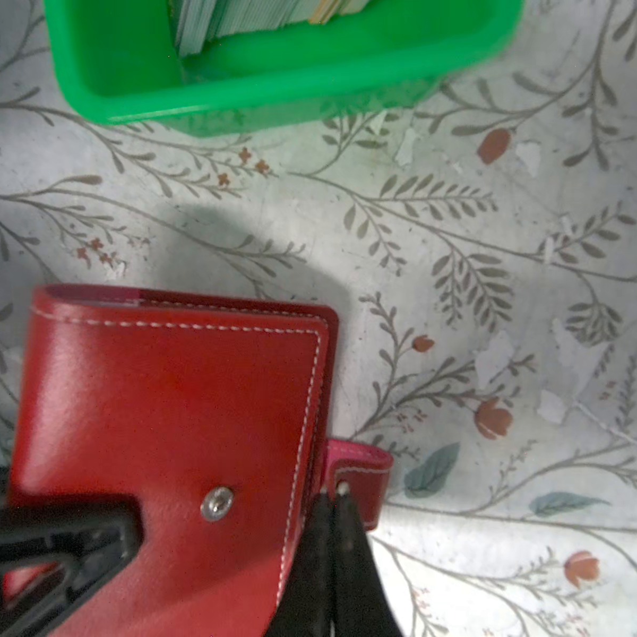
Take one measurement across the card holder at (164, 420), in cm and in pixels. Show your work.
Actual span ≈ 9.6 cm
Edges: (12, 457), (388, 480)
Span in the image = √((388 - 12)² + (480 - 457)²) = 377 px
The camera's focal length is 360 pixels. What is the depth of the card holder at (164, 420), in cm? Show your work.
Depth = focal length × actual span / span in the image = 360 × 9.6 / 377 = 9.2 cm
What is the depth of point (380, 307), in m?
0.115
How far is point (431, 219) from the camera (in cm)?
11.1
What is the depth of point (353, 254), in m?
0.114
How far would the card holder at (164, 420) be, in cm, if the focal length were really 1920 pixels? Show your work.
Depth = focal length × actual span / span in the image = 1920 × 9.6 / 377 = 48.9 cm
